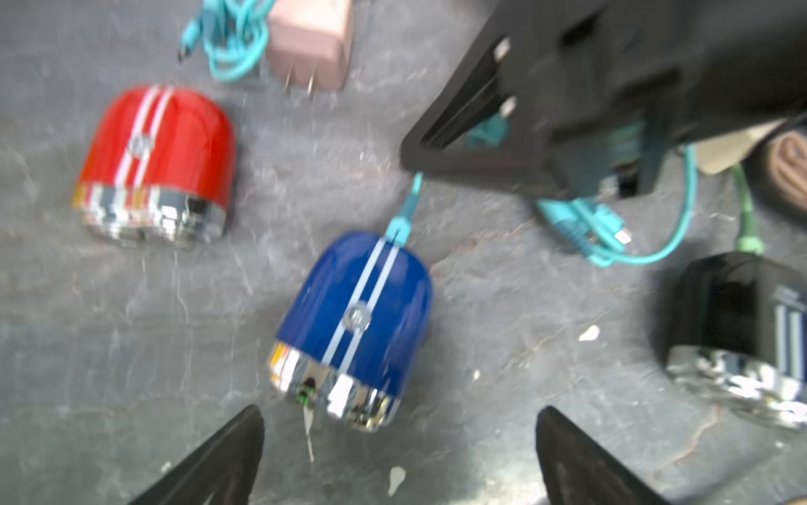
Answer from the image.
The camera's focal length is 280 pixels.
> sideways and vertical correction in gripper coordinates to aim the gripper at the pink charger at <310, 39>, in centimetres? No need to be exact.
left by 5 centimetres, then up by 12 centimetres
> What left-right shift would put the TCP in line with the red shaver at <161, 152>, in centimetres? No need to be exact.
left by 10 centimetres
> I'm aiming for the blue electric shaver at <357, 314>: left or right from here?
left
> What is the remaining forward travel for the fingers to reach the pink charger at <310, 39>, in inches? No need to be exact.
5 inches
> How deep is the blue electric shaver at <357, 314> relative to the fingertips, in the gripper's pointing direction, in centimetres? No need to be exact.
2 centimetres
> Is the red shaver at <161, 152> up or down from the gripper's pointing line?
up
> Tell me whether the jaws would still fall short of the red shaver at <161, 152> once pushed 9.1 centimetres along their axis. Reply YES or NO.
NO
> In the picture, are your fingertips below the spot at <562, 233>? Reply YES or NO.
YES
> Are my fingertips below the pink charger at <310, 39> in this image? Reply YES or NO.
YES
